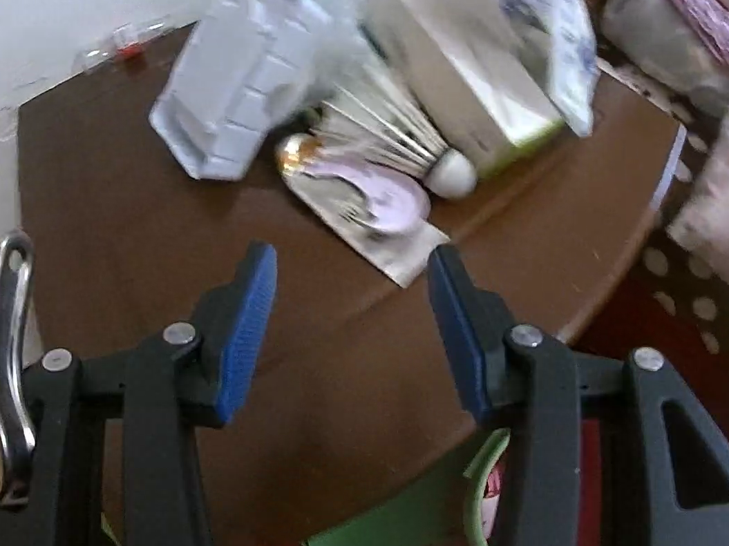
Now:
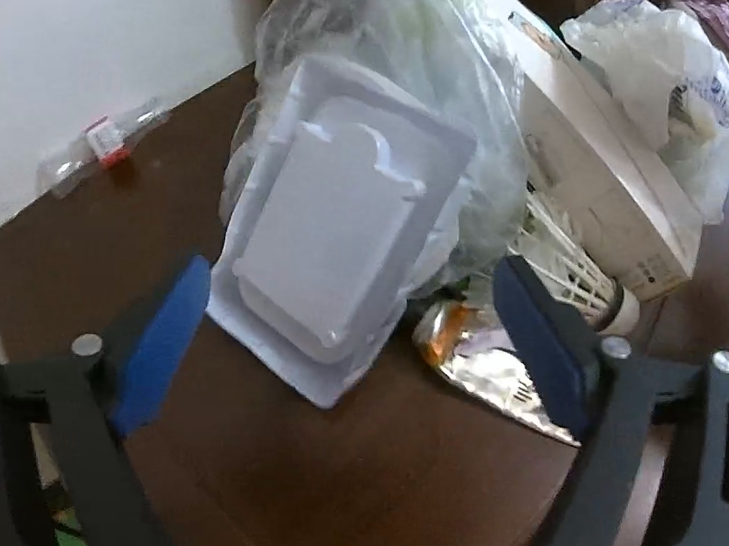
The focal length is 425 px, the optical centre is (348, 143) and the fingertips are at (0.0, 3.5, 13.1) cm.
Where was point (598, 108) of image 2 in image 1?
[451, 11]
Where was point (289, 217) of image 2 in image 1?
[205, 55]
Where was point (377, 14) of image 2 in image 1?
out of view
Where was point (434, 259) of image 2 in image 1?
[278, 77]
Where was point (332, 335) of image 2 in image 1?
[210, 125]
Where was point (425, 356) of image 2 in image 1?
[280, 170]
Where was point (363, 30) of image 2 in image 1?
out of view
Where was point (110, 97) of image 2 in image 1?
[133, 9]
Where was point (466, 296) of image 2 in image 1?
[316, 134]
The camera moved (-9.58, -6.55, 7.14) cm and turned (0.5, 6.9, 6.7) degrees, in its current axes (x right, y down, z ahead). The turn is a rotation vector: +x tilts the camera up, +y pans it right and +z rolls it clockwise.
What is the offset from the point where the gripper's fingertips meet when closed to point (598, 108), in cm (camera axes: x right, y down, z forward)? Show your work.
Match in image 1: (451, 11)
Lens distortion: too large to triangulate
Depth by eye ≈ 17.5 cm
Right of the camera ≈ 11.8 cm
Down from the camera ≈ -1.7 cm
Offset = (right, down, depth) − fingertips = (11.8, -1.7, 17.5) − (0.0, 3.5, 13.1) = (11.8, -5.2, 4.4) cm
Is that point where the fingertips would close? no
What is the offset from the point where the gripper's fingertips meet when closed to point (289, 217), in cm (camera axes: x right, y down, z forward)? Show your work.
Match in image 1: (205, 55)
Lens distortion: too large to triangulate
Depth by eye ≈ 15.4 cm
Right of the camera = (x − centre x) × depth / focal length = (289 − 348) × 15.4 / 425 = -2.1 cm
Down from the camera = (y − centre y) × depth / focal length = (217 − 143) × 15.4 / 425 = 2.7 cm
Offset = (right, down, depth) − fingertips = (-2.1, 2.7, 15.4) − (0.0, 3.5, 13.1) = (-2.1, -0.8, 2.3) cm
Is that point where the fingertips would close? no
